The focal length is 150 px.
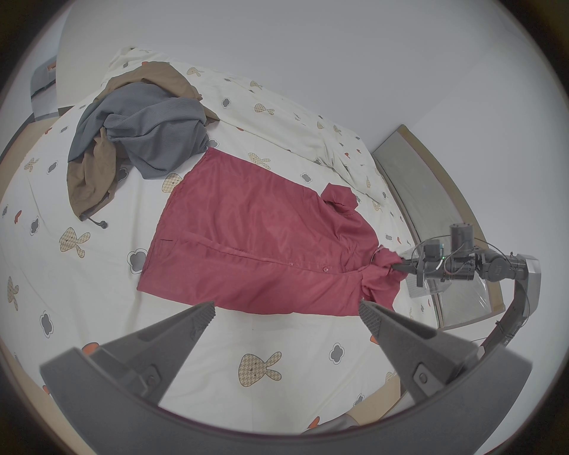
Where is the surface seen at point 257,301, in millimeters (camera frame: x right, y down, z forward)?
(-48, 130, 258)

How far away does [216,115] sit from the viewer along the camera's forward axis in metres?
0.434

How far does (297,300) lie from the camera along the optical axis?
0.293m

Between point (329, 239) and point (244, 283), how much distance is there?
0.247 meters

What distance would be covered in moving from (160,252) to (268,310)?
214mm

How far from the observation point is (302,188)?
434 millimetres

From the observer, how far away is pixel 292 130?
1.801 ft

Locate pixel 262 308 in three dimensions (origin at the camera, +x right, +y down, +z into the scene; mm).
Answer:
(-39, 143, 256)

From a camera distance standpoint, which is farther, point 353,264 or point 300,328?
point 353,264

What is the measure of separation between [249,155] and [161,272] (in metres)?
0.395

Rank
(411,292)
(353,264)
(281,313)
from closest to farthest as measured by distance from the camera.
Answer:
(281,313), (353,264), (411,292)

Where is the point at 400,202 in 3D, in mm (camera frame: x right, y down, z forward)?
(848, -195, 949)

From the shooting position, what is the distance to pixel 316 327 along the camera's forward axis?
0.284 metres

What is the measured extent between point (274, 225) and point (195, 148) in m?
0.277

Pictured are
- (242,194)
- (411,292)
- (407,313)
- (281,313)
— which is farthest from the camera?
(411,292)

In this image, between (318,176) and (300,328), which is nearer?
(300,328)

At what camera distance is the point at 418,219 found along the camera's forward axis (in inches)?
31.94

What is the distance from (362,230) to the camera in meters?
0.451

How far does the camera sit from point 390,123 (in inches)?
37.54

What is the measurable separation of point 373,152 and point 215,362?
1.671 metres

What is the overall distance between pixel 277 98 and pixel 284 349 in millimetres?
1056

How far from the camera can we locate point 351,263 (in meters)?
0.403

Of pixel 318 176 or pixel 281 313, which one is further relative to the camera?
pixel 318 176
